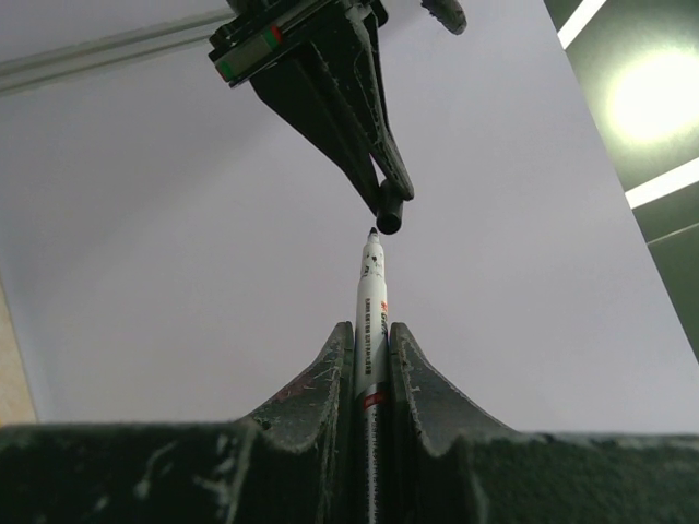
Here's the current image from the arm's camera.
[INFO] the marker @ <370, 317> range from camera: 13.7 centimeters
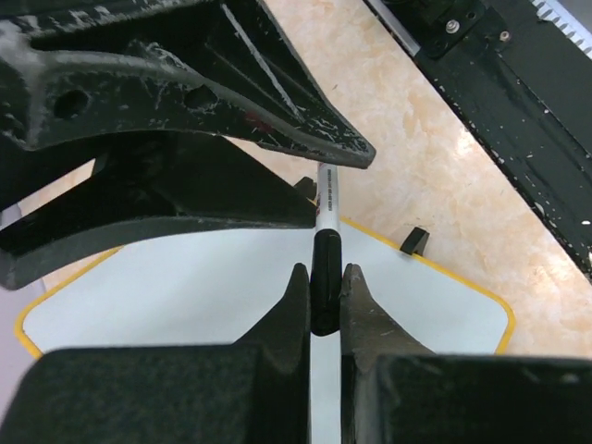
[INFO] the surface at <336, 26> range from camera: 48.3 centimeters
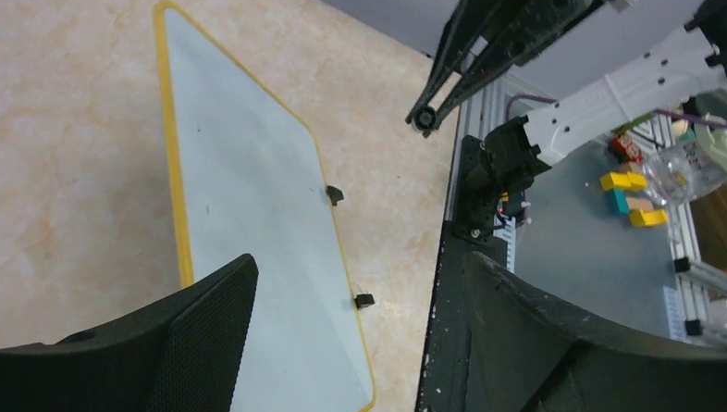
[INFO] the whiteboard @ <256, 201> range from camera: 33.5 centimeters
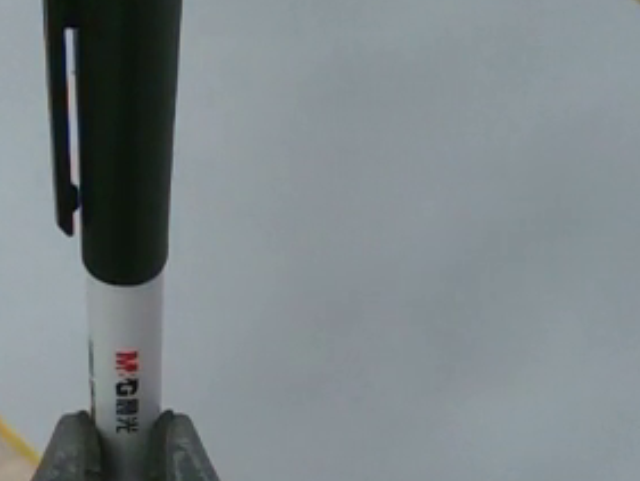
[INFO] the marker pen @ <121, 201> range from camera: 11.2 centimeters
